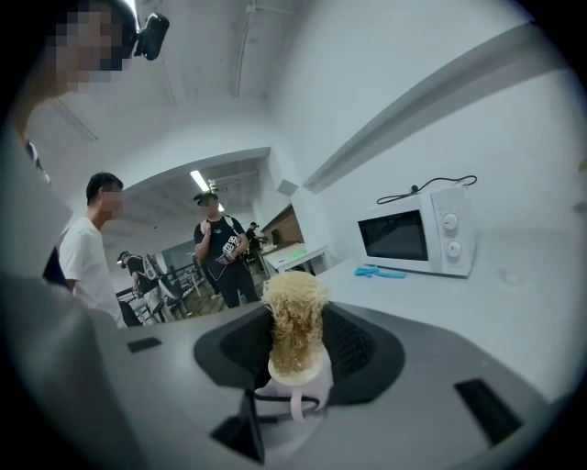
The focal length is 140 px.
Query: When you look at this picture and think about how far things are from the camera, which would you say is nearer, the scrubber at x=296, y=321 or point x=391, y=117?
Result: The scrubber at x=296, y=321
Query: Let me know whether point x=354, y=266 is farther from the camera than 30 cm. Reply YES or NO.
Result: YES
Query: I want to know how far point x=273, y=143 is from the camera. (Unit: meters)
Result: Roughly 1.560 m
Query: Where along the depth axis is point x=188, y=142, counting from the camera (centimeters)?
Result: Roughly 122.8 cm
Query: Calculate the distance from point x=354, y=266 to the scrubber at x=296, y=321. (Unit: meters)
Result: Roughly 0.637 m
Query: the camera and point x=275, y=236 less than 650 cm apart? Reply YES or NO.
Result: YES
